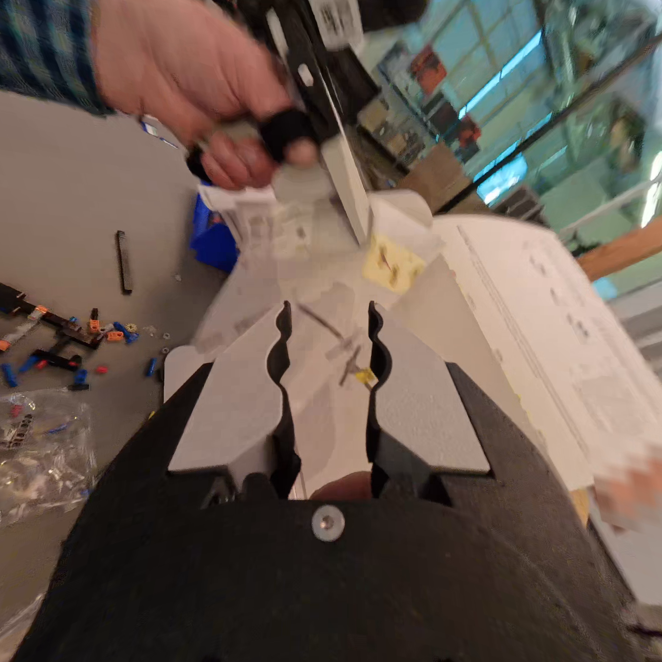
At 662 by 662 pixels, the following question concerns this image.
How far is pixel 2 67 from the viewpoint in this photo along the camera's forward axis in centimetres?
17.2

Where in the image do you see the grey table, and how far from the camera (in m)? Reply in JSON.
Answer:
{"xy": [64, 200], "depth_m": 0.368}

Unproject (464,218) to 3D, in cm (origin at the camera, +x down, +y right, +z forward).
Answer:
(-13.0, 15.5, 32.2)

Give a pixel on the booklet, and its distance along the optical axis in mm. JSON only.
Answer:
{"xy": [537, 322], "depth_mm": 279}

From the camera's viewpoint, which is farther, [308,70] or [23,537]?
[23,537]

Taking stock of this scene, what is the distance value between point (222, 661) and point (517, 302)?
1.084ft

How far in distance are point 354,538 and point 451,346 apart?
231 millimetres

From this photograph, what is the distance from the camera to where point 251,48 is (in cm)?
16.5

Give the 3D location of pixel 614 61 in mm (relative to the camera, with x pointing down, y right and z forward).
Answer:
(-2945, 3095, 3035)

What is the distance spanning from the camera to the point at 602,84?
1.199 metres

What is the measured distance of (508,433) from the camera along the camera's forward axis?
0.229 ft

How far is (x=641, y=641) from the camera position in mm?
2673

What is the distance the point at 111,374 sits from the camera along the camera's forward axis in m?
0.315

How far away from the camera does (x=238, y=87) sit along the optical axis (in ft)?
0.561

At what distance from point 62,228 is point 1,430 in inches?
9.75

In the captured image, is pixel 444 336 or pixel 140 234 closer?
pixel 444 336

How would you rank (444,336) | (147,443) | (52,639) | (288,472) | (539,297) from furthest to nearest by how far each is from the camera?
(539,297)
(444,336)
(288,472)
(147,443)
(52,639)

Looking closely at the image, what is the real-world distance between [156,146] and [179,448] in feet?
2.185

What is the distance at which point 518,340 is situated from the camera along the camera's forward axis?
0.261 m
